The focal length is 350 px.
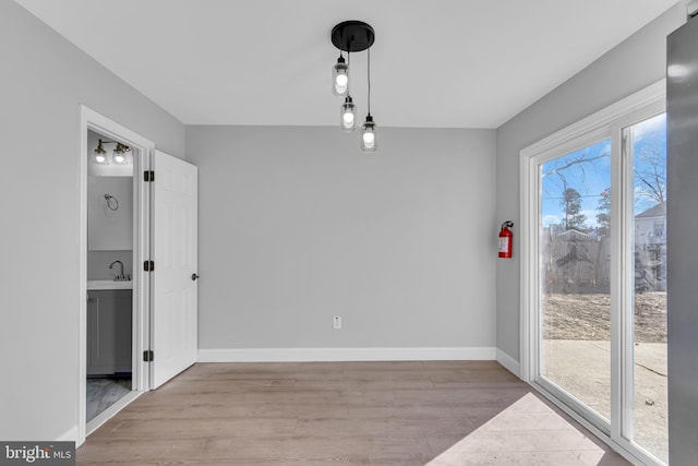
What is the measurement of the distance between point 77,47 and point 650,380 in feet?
13.1

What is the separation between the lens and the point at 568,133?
2.60 metres

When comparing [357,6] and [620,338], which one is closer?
[357,6]

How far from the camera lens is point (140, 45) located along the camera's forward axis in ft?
7.20

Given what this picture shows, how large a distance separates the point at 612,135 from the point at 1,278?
3503 millimetres

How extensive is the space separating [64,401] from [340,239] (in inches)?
98.3

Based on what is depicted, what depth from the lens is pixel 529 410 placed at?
8.79 ft

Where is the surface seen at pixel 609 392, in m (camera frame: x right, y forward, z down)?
(1.75, 2.37, 1.07)

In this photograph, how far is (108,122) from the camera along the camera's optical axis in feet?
8.18

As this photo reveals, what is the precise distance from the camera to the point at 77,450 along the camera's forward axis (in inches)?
85.5

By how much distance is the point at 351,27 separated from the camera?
6.47 feet

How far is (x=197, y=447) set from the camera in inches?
86.7

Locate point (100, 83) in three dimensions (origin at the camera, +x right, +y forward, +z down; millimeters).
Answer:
(-1703, 2420, -1026)

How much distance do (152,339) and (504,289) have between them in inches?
132

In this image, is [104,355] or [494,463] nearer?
[494,463]

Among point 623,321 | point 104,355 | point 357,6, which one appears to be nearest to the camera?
point 357,6

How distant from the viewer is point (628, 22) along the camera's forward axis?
1.95 meters

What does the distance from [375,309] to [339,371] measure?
28.9 inches

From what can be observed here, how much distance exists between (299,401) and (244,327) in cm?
119

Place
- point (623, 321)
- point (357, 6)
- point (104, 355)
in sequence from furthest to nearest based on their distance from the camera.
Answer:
point (104, 355)
point (623, 321)
point (357, 6)

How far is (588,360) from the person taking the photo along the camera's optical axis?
2586mm

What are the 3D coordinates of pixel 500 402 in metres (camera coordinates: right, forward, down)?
(1.20, 2.81, 1.35)

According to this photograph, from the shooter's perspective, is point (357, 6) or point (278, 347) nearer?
point (357, 6)
